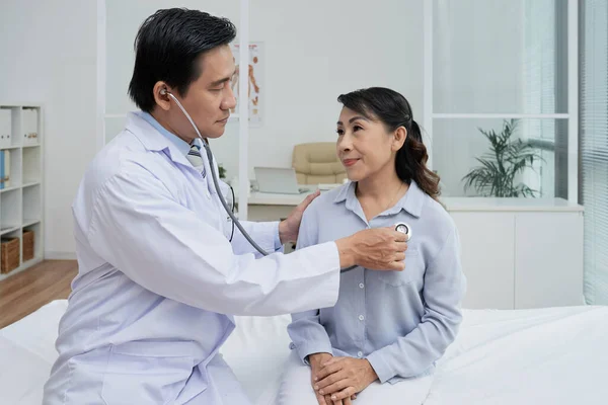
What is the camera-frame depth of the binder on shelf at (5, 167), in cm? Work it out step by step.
Opposite edges: (5, 149), (5, 187)
True size across the view ≈ 27.1 cm
Apparent size = 187 − 149 = 38 px
Focal length ≈ 750 px
Distance from the camera = focal length × true size ÷ apparent size = 750 × 27.1 ÷ 38 = 534.9 cm
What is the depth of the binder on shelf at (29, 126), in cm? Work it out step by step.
Opposite edges: (30, 107), (31, 145)
True size across the view ≈ 28.8 cm
Apparent size = √((31 − 30)² + (145 − 107)²) = 38 px
Distance from the camera = focal length × true size ÷ apparent size = 750 × 28.8 ÷ 38 = 568.4 cm
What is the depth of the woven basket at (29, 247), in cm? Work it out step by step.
Opposite edges: (28, 230), (28, 260)
True size across the view ≈ 23.1 cm
Apparent size = 260 − 230 = 30 px
Distance from the camera = focal length × true size ÷ apparent size = 750 × 23.1 ÷ 30 = 577.5 cm
